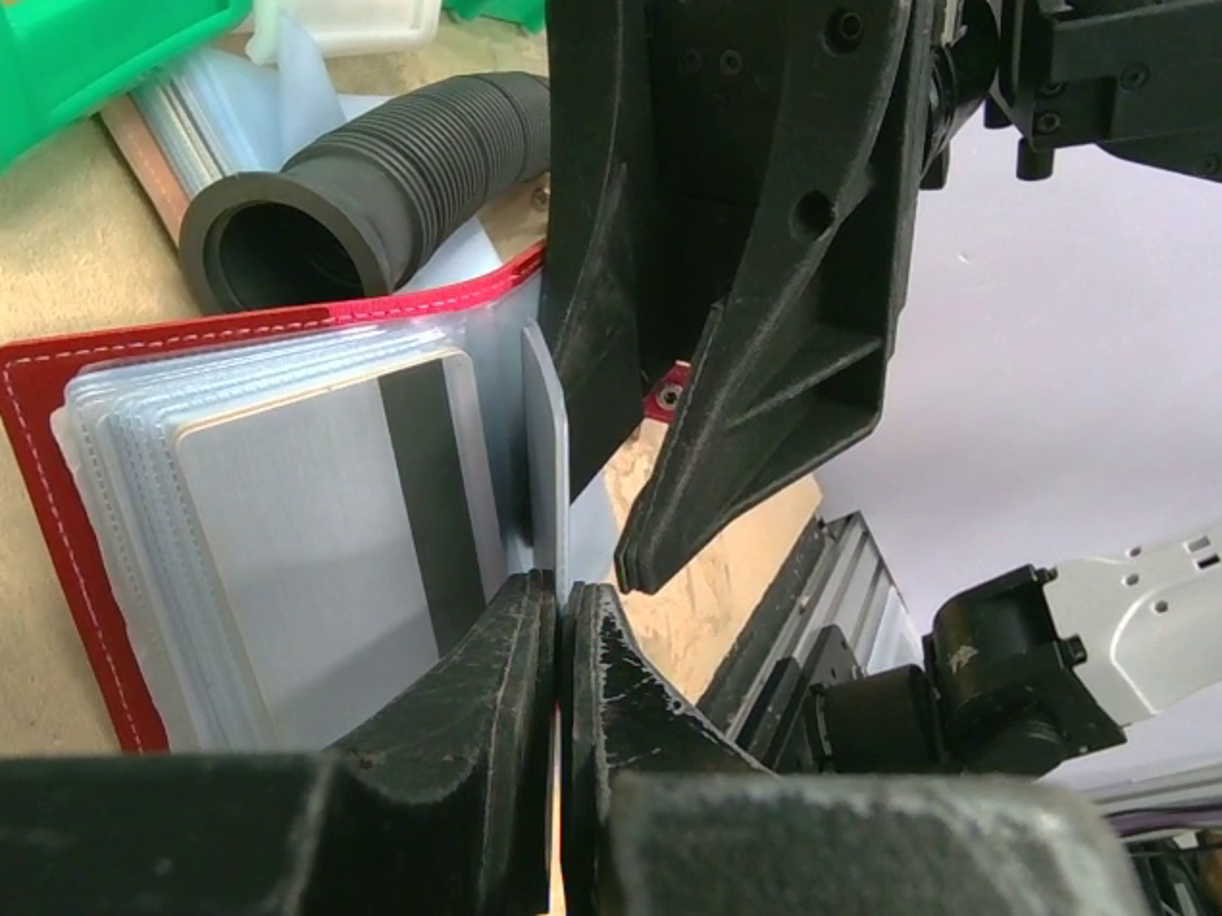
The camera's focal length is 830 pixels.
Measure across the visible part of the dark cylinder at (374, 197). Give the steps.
True span ≈ 4.7 cm
Edge pixels: (341, 127), (410, 275)
Apparent span = √((410 − 341)² + (275 − 127)²) = 163 px
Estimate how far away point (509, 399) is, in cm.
17.9
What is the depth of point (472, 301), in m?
0.17
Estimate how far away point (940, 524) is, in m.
0.70
